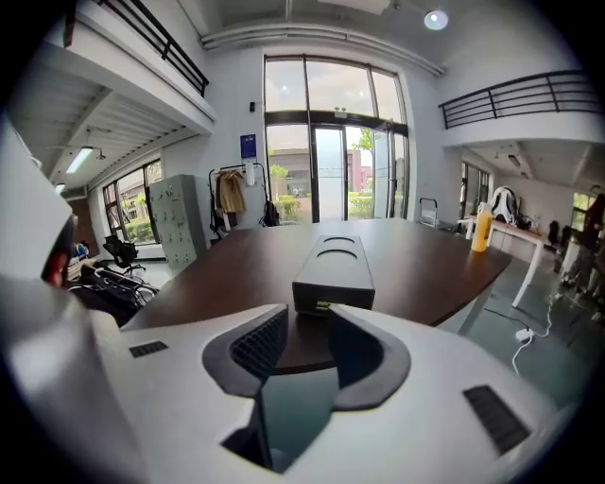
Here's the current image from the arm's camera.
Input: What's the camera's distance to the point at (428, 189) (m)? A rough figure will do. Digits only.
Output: 2.8
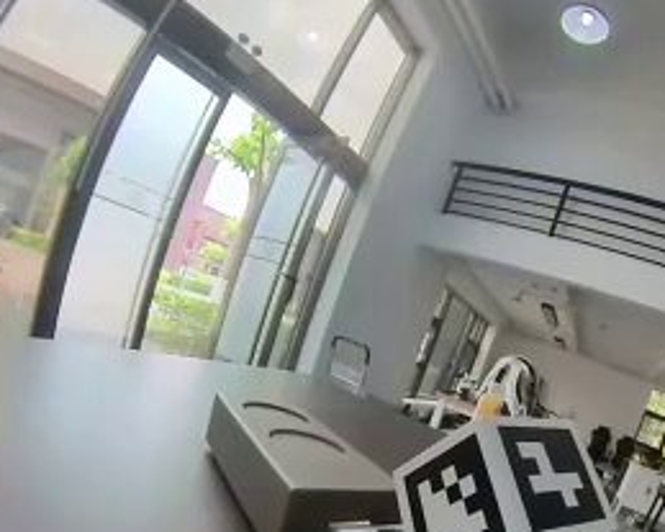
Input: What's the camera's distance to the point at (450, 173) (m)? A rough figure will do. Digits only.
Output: 5.3
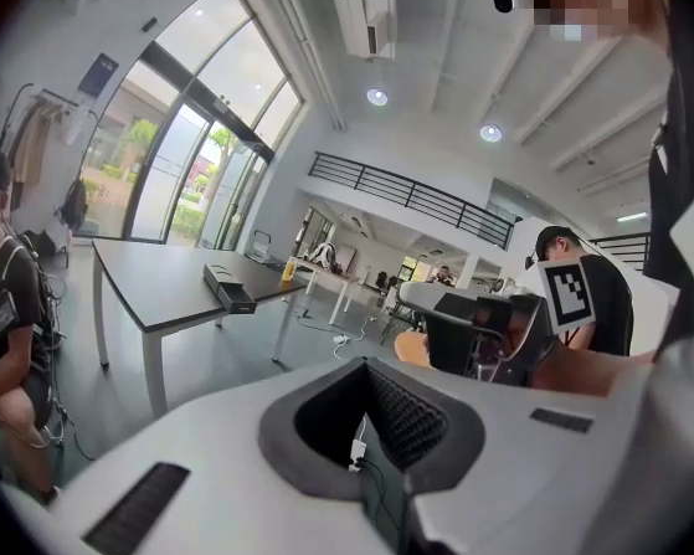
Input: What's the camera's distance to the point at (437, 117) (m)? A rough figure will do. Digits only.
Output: 4.1
